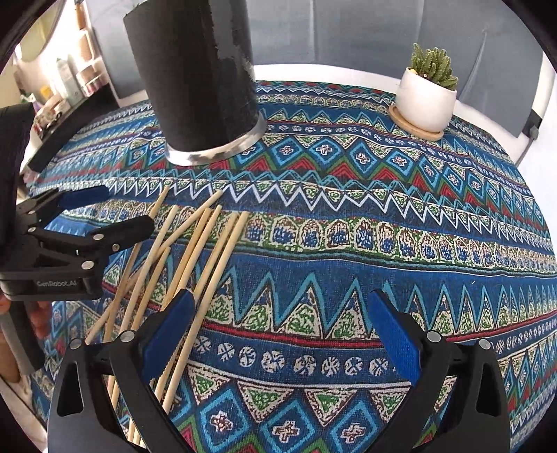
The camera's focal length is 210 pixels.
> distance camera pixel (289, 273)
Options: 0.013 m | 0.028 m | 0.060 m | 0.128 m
0.128 m
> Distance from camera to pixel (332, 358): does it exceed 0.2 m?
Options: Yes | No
No
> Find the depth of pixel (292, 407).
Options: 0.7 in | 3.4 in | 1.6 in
3.4 in
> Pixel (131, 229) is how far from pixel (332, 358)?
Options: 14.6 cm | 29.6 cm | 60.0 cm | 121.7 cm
14.6 cm
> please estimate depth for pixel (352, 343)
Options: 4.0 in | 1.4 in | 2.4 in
4.0 in
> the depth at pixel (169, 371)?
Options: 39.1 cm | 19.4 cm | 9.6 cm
9.6 cm
